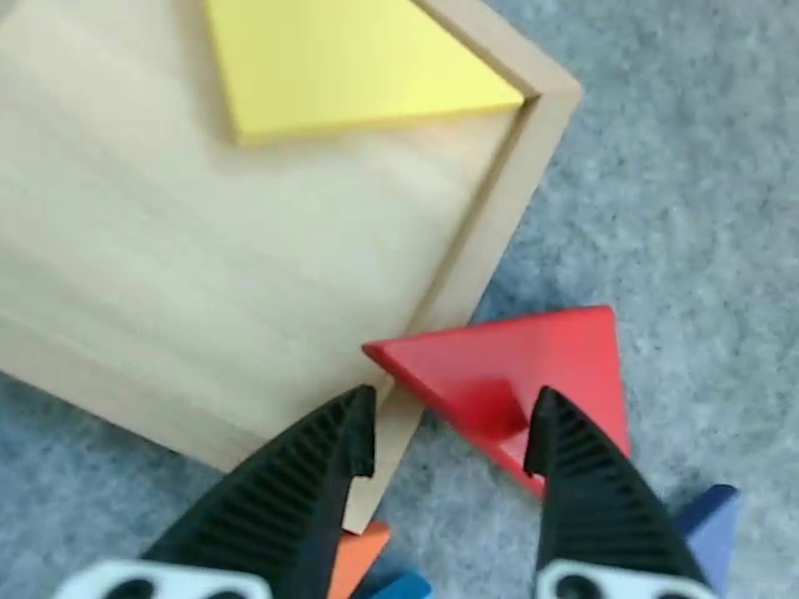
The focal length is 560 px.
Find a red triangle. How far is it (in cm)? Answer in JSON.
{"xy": [524, 367], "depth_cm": 12.5}
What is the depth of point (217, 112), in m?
0.118
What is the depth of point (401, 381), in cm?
11.6
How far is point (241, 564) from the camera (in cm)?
7.7
